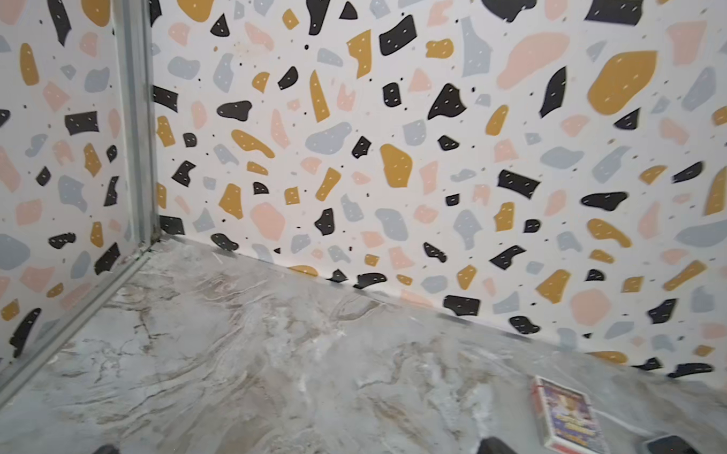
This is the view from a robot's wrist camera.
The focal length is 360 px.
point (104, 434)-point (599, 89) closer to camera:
point (104, 434)
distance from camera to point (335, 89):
48.5 cm
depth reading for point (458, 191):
53.7 cm
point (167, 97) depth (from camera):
48.3 cm
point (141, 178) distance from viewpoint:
50.2 cm
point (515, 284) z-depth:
59.3 cm
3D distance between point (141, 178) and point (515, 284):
58.8 cm
